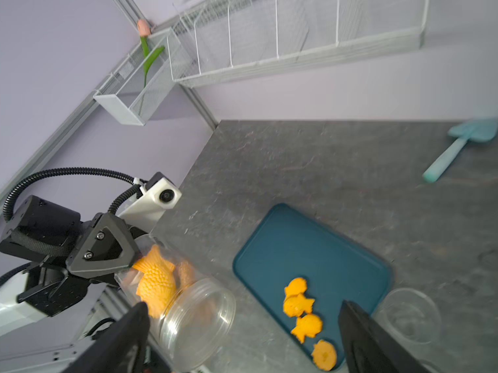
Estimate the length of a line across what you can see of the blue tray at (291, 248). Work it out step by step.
Physical size ≈ 22.2 cm
Edge pixels: (279, 324), (337, 234)
Apparent size = sqrt((337 - 279)^2 + (324 - 234)^2) = 107 px
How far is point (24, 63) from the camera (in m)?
0.534
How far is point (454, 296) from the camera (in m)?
0.365
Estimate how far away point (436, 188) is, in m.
0.456
